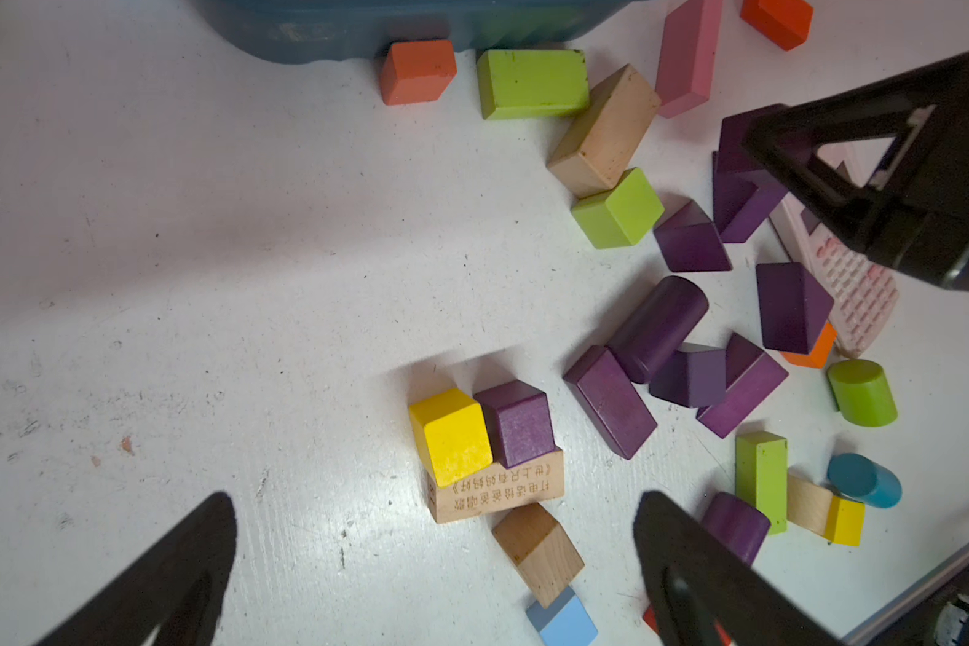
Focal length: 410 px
In a left-right flipped copy of this image, is the gripper to the right or left of the purple cube at (518, 423)?
=> right
If the robot's rightward approach in the camera view was meant to end in line with the purple cube at (518, 423), which error did it make, overshot or stopped short?
=> stopped short
